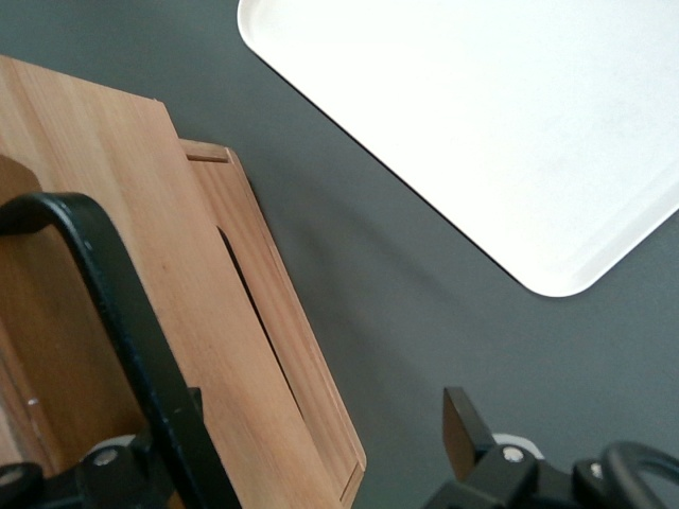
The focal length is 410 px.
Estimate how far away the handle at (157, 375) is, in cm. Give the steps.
True span ≈ 9.9 cm
Opposite edges: (32, 193), (228, 478)
Apparent span = sqrt((228 - 32)^2 + (478 - 193)^2) = 346 px
Distance from the camera = focal length * true span / apparent span = 410 * 9.9 / 346 = 11.7 cm
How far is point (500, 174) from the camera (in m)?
0.326
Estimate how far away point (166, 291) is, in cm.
17.8
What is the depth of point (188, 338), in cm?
17.8
